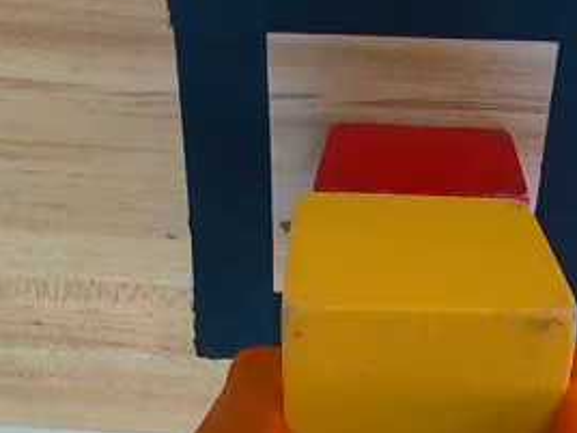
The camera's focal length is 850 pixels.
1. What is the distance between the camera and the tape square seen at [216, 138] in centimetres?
19.8 centimeters.
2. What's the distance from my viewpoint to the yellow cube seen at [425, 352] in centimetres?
11.4 centimeters.
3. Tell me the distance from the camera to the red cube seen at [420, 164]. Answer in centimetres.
17.2 centimeters.
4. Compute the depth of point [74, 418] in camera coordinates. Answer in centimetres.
23.5 centimeters.
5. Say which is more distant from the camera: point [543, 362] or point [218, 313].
Point [218, 313].
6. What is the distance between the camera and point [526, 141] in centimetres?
18.9 centimeters.
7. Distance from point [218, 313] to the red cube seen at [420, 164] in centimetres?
7.2 centimeters.
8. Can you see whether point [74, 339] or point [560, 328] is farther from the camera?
Point [74, 339].
